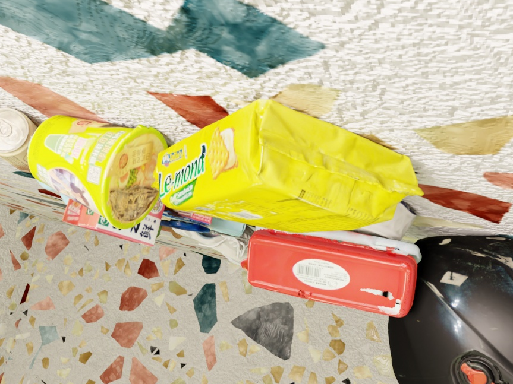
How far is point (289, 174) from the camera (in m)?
0.481
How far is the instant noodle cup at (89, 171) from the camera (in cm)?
59.3
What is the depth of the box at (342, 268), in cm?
67.5
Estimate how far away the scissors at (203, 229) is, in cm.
88.6
